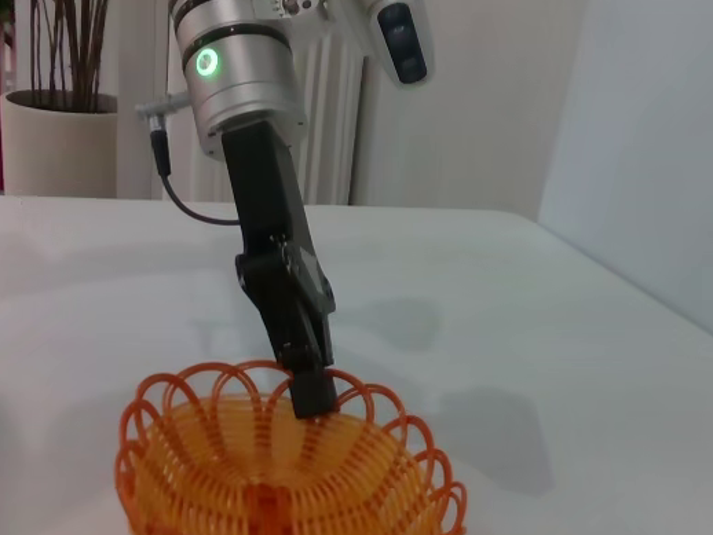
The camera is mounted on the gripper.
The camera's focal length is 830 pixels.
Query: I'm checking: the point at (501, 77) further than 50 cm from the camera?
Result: Yep.
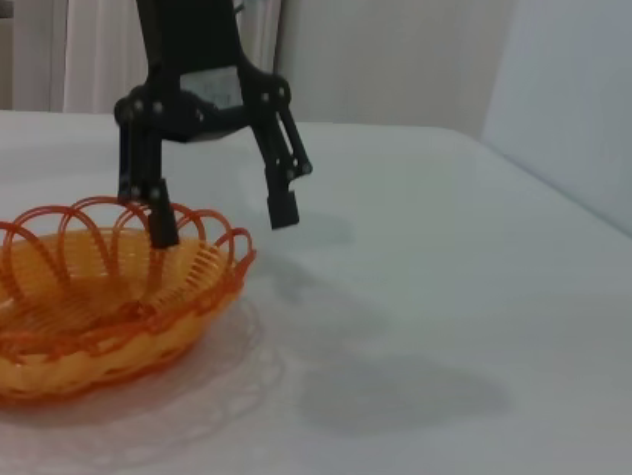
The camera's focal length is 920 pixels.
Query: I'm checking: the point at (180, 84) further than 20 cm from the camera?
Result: Yep.
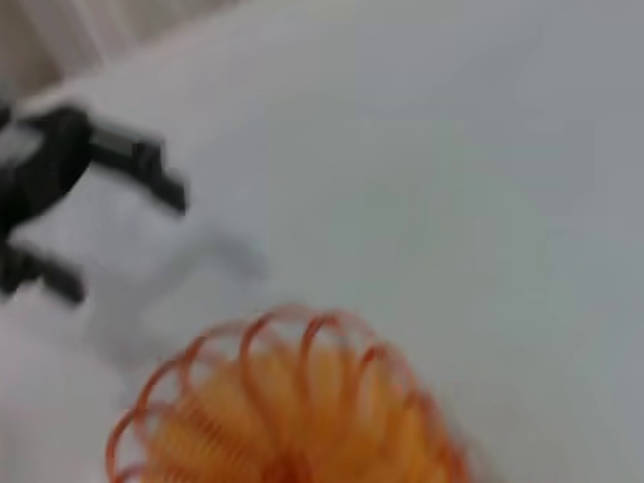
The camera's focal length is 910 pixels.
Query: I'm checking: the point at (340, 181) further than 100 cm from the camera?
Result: Nope.
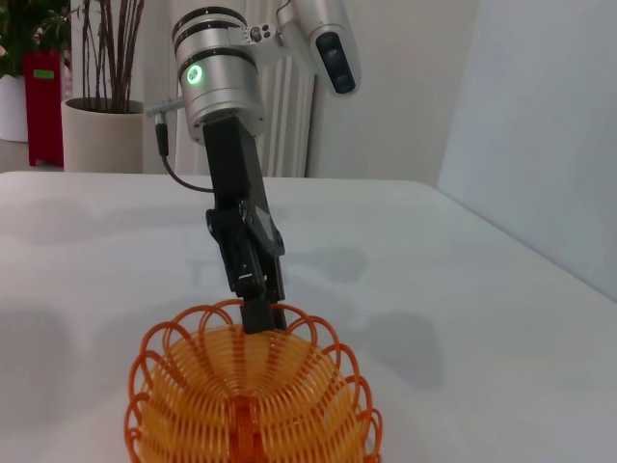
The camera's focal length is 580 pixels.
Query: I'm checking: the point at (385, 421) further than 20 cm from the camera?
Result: Yep.
